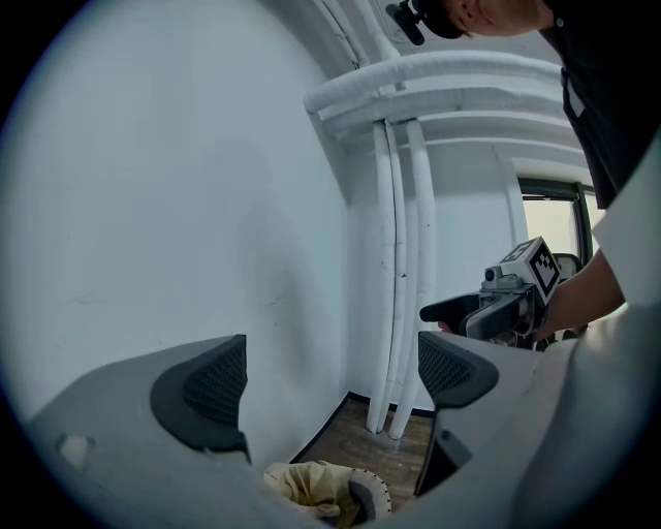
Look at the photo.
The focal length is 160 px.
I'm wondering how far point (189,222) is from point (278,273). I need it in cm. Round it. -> 33 cm
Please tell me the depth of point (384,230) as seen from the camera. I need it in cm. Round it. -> 75 cm
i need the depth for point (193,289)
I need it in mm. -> 304 mm
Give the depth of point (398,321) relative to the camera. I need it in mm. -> 721 mm
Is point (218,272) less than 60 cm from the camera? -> yes
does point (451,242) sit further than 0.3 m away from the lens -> yes
